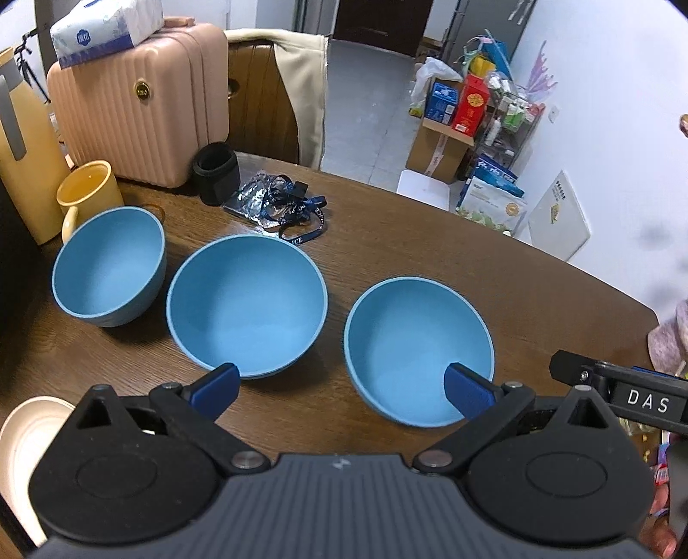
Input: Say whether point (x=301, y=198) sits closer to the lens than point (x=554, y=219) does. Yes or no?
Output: yes
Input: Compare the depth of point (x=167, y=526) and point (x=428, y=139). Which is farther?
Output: Point (x=428, y=139) is further.
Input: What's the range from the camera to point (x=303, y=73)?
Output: I'd say 0.502 meters.
